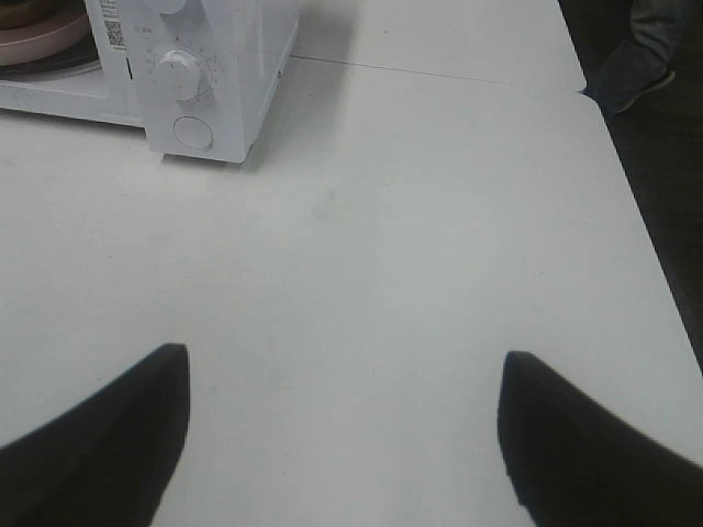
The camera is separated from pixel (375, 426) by 37 cm.
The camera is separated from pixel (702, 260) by 154 cm.
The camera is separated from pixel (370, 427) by 37 cm.
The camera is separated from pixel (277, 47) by 59 cm.
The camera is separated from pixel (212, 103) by 48 cm.
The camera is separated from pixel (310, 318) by 43 cm.
